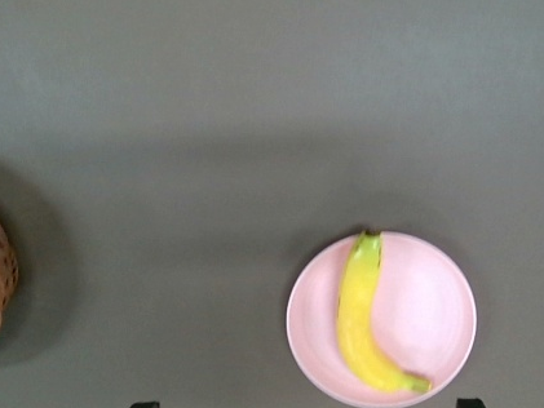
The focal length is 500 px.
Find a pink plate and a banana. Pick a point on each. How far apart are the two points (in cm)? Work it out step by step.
Pink plate: at (423, 318), depth: about 53.1 cm
Banana: at (362, 354), depth: about 51.7 cm
Offset across the image: about 7.4 cm
Depth offset = 53.1 - 51.7 = 1.4 cm
Distance = sqrt(offset across the image^2 + depth offset^2) = sqrt(7.4^2 + 1.4^2) = 7.5 cm
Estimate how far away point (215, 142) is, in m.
0.503
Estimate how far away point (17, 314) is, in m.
0.558
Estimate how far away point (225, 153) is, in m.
0.505
